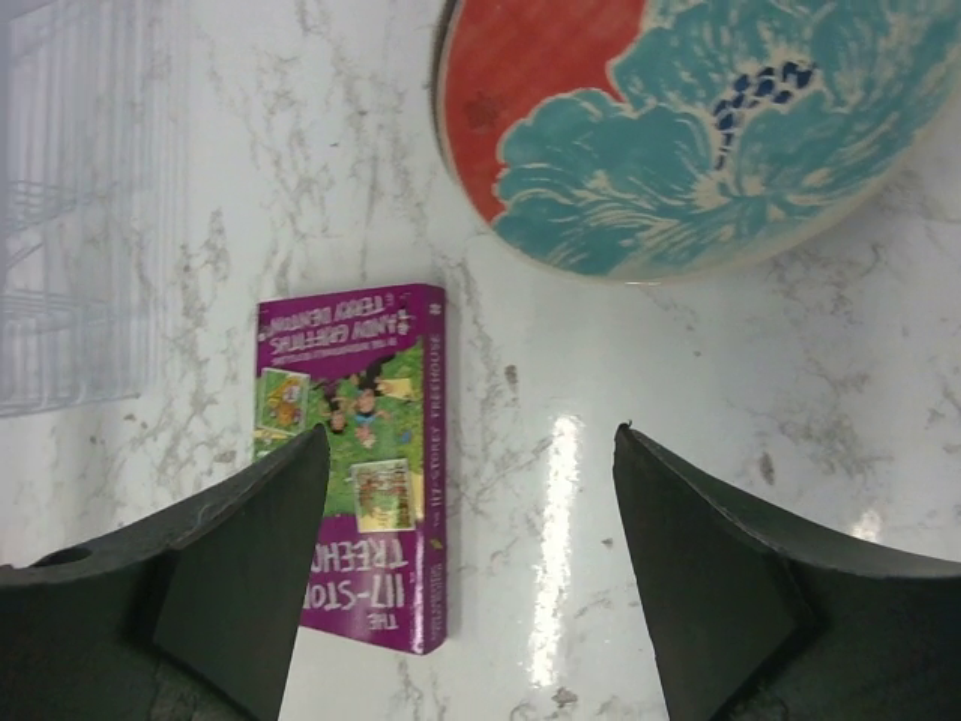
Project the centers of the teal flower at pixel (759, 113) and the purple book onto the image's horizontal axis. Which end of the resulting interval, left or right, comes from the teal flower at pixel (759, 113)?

right

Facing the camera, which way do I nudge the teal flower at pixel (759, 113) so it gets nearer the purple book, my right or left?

right

